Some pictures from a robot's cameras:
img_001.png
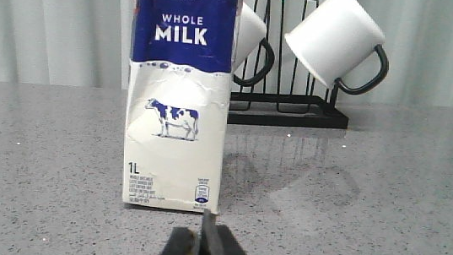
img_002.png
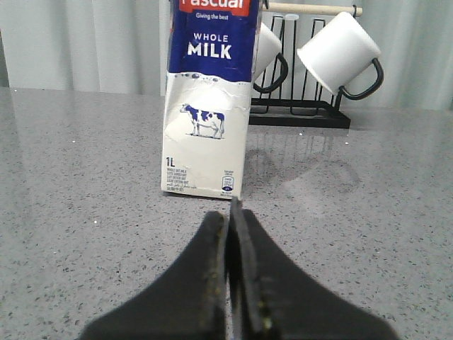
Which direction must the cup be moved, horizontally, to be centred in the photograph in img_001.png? left
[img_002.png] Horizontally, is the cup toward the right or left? right
